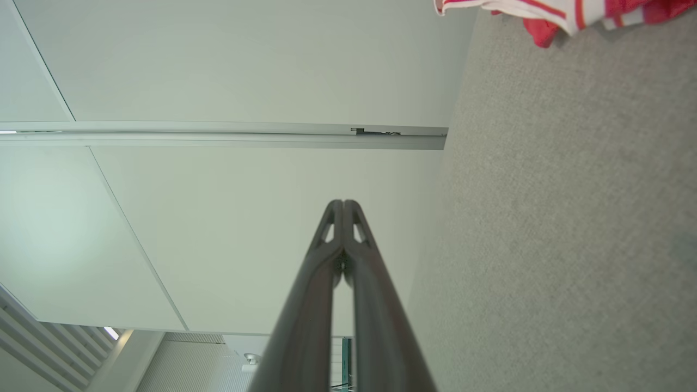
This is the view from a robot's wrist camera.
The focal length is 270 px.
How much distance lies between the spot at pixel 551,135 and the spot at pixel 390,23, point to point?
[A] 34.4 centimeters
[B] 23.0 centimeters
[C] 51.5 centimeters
[C]
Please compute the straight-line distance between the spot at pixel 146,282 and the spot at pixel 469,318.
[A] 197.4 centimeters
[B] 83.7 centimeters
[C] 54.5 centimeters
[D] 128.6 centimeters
[D]
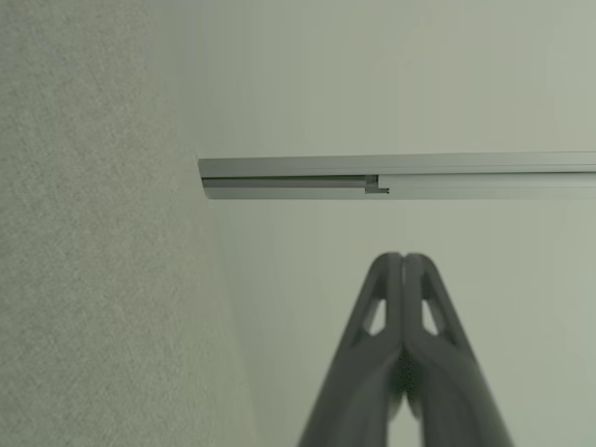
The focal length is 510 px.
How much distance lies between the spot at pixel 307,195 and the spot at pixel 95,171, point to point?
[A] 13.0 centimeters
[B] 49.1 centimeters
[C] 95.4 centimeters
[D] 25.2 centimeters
[B]
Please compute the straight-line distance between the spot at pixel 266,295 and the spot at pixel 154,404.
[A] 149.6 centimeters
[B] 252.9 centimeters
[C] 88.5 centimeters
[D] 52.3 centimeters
[D]
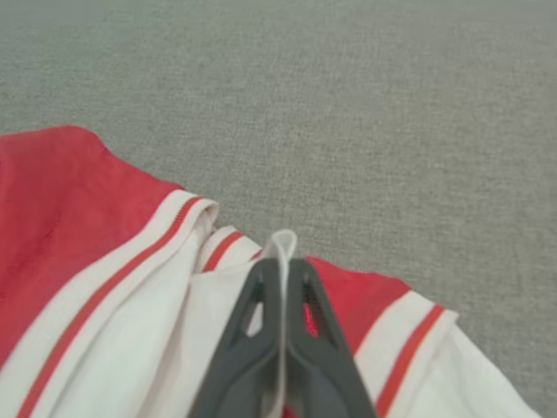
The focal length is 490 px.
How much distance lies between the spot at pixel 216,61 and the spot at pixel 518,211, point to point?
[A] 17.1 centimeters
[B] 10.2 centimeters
[A]
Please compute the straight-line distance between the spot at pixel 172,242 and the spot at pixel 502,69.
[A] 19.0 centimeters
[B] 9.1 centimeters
[A]
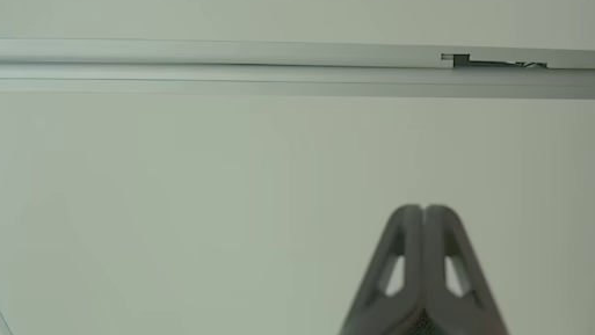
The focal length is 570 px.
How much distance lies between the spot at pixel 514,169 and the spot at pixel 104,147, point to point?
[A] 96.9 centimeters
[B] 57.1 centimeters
[B]
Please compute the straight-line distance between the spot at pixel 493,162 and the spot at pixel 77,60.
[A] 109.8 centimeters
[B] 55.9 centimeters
[B]
